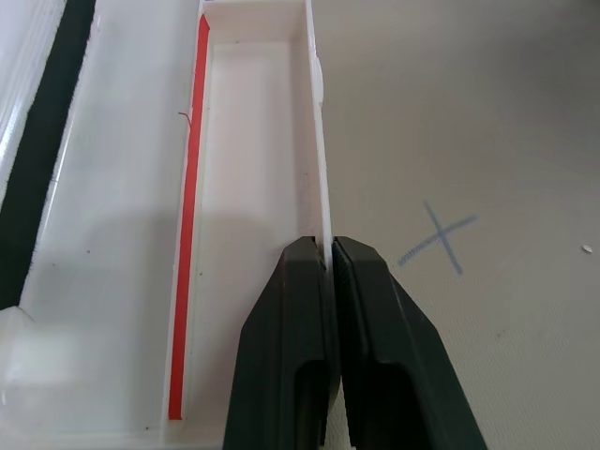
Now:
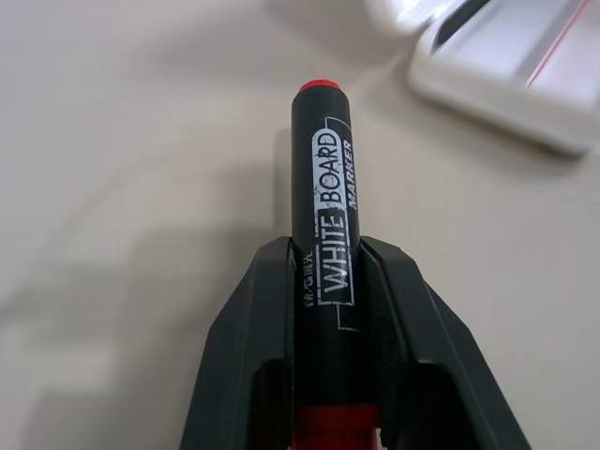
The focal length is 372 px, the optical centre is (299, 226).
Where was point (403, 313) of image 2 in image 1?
on the gripper
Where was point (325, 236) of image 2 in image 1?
moved
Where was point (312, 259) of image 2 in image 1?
moved
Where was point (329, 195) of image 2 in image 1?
out of view
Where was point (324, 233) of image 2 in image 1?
moved
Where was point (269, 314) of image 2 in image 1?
on the gripper
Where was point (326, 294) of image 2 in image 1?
moved
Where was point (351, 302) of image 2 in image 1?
moved
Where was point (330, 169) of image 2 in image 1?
out of view
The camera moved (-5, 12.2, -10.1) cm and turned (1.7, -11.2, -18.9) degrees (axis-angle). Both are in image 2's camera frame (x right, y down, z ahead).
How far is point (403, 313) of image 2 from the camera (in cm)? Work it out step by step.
In image 1: it moves with the camera, so can't triangulate
Depth: about 6.4 cm
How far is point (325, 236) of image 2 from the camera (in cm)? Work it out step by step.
In image 1: it moved, so can't triangulate
Depth: about 8.7 cm
